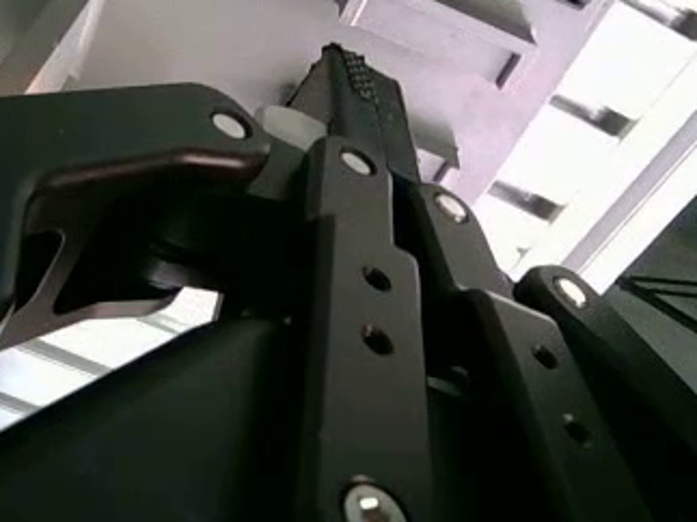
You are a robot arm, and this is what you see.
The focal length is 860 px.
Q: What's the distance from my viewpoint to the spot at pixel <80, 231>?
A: Roughly 3.9 in.
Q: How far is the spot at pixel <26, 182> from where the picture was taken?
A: Roughly 3.4 in.
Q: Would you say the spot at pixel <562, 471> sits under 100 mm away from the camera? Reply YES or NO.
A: YES.
